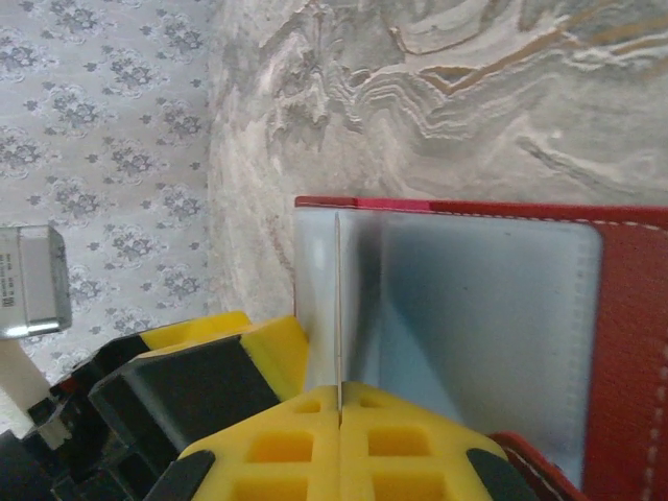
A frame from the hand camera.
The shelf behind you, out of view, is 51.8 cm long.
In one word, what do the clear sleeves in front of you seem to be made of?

Plastic

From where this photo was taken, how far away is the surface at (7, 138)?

19.3 in

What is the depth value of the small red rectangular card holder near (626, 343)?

2.4 in

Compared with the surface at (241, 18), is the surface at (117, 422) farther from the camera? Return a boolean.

false

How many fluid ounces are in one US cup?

8 fluid ounces

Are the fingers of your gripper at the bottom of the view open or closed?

Closed, or very nearly so

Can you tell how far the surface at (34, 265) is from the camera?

6.0 in

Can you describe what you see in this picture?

Yellow gripper fingers pressed together around something thin are in front of a red holder with clear sleeves on a grey, swirly-patterned surface, with floral-patterned wallpaper and a silver device off to the left.

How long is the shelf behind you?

The shelf behind you is 51.8 cm long.

